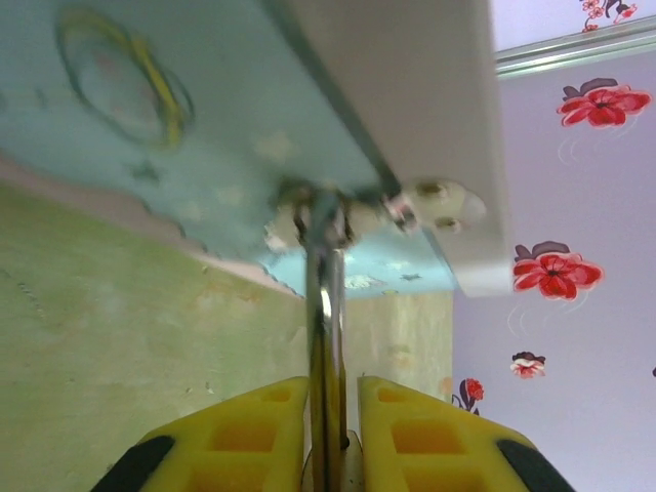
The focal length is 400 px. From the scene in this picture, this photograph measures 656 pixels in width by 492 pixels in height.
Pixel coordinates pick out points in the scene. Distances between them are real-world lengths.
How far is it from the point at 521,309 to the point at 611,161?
0.848 ft

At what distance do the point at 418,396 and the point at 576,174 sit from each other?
655 mm

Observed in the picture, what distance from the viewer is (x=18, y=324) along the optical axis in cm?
7.6

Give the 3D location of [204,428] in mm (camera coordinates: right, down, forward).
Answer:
(-20, 30, 65)

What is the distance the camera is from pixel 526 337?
57.7 cm

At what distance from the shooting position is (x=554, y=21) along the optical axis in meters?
0.61

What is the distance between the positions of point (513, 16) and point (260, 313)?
670mm

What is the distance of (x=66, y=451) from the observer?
8.4cm

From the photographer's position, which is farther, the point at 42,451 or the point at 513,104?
the point at 513,104

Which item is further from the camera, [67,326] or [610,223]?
[610,223]

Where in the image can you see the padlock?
(326,309)

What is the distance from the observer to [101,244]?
9.3 cm

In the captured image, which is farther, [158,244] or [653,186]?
[653,186]

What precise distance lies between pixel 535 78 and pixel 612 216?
0.877 feet

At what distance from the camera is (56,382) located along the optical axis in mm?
82

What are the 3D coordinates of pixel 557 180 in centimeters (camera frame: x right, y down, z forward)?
(35.4, -10.0, 61.8)

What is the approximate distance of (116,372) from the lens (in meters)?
0.10

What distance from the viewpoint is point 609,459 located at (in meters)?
0.50
